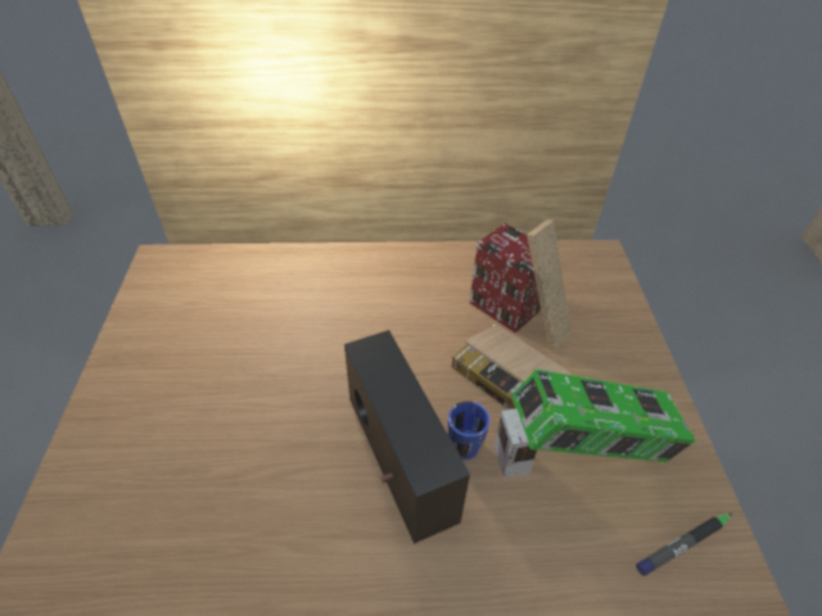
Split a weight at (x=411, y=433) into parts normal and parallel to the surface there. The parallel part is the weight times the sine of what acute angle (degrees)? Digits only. 0
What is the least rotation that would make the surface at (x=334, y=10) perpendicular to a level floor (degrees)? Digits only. 0
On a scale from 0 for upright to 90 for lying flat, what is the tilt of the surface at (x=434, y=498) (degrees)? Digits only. 0
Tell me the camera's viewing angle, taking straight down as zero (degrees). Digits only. 44
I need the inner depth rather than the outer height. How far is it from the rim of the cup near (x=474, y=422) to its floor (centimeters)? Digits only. 5
